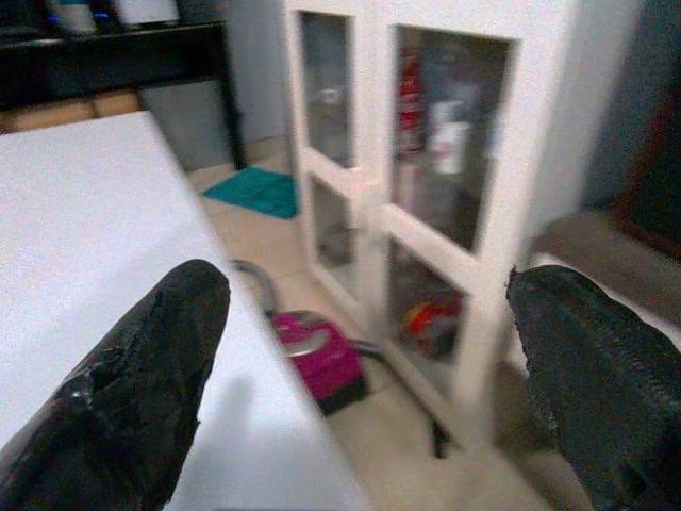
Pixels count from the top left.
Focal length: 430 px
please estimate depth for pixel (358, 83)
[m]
It's roughly 0.743 meters from the lens.

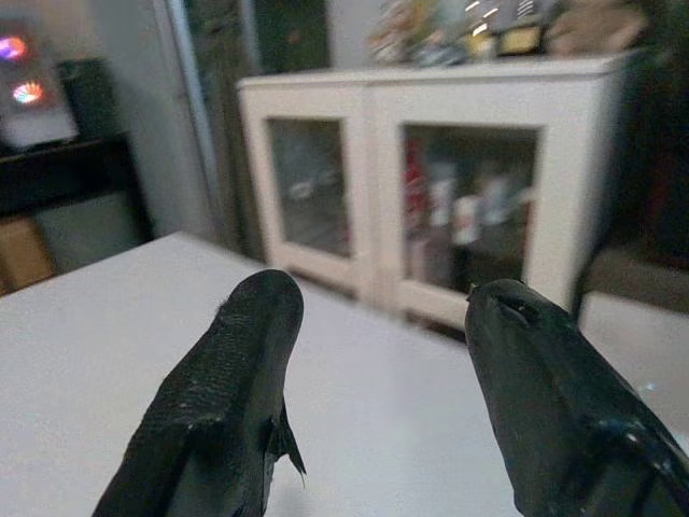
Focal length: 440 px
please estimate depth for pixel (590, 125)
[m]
It's roughly 0.548 meters from the lens.

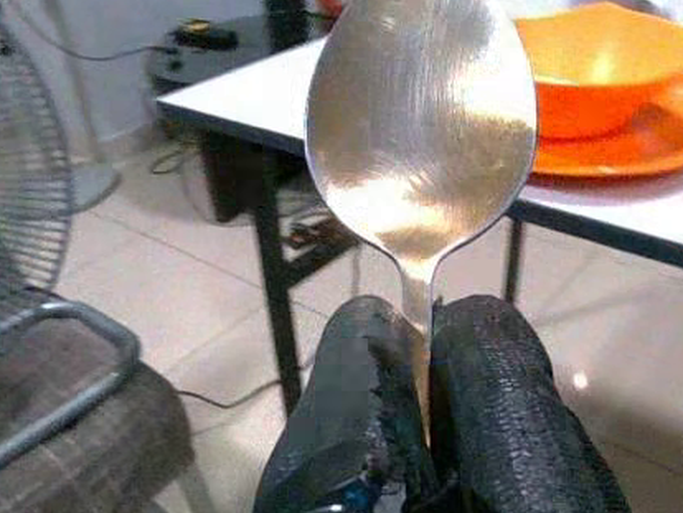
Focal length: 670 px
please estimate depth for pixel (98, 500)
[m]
It's roughly 0.664 meters from the lens.

